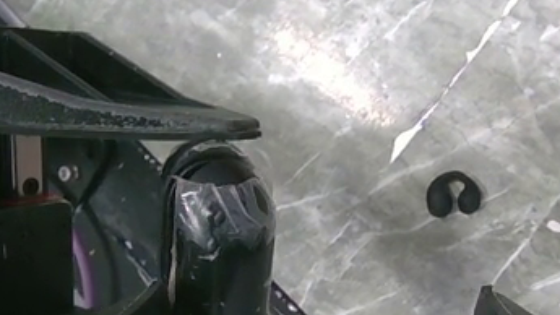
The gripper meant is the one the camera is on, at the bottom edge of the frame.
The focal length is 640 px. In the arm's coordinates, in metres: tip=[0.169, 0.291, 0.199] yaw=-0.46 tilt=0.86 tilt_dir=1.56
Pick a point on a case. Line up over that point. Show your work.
Case: at (216, 270)
Spot straight below the gripper: (511, 221)
Offset right in the image ≈ -0.018 m
Offset up in the image ≈ 0.009 m, after correcting for the viewing angle (in raw pixels, the point is below the landing spot)
Image right, in the arm's axes = (cos(yaw), sin(yaw)) = (cos(-0.46), sin(-0.46)) = (0.896, -0.444)
Image up, in the arm's axes = (-sin(yaw), cos(yaw)) = (0.444, 0.896)
Move = offset right × image right + offset up × image up = -0.018 × (0.896, -0.444) + 0.009 × (0.444, 0.896) = (-0.012, 0.016) m
Target = tip + move = (0.169, 0.291) + (-0.012, 0.016) = (0.157, 0.307) m
Length of the move = √((-0.012)² + 0.016²) = 0.02000 m
Lined up to begin with (within 0.02 m)? 0.02000 ≥ 0.02, so no
